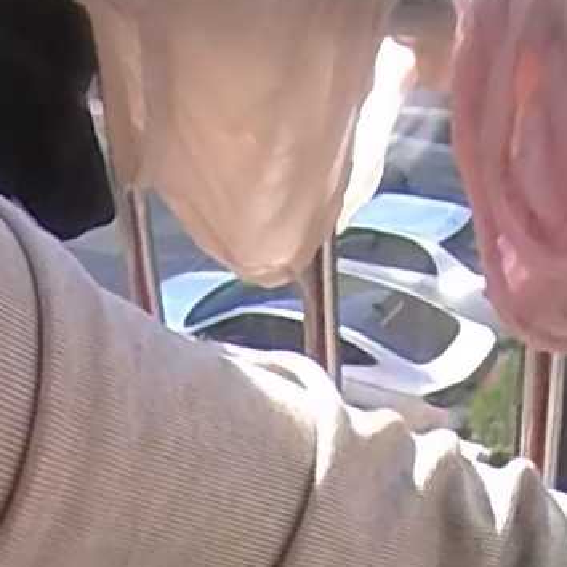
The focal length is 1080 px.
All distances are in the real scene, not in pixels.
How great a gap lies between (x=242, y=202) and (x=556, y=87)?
0.198 m

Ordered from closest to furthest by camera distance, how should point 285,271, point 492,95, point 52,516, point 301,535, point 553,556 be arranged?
point 52,516, point 301,535, point 553,556, point 492,95, point 285,271

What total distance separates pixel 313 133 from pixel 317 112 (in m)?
0.013

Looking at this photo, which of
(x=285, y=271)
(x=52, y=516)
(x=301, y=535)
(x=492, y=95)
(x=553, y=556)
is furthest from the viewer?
(x=285, y=271)

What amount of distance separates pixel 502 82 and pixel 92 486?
0.332 meters

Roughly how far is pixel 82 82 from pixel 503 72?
0.273m

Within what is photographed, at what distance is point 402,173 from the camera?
63.6 centimetres

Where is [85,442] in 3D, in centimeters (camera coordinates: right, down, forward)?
(-4.3, 3.5, 23.4)

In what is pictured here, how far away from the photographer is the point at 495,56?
50.0cm

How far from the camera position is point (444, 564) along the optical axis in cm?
28.3

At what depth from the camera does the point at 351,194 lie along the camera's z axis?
66.8 centimetres

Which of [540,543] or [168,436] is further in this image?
[540,543]

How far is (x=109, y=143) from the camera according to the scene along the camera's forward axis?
2.182 ft

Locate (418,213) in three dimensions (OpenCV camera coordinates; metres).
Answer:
(0.081, -0.041, 0.660)

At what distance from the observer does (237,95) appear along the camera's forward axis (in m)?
0.589

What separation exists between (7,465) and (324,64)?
0.369 metres

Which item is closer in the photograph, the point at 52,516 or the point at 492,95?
the point at 52,516

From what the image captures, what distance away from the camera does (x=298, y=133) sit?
1.920 feet

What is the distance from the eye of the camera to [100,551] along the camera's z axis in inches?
9.31

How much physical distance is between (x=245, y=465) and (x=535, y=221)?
0.286 m

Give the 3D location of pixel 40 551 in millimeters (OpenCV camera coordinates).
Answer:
(-53, 59, 232)

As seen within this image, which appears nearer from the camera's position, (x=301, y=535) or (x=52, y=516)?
(x=52, y=516)

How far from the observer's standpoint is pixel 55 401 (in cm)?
23.0
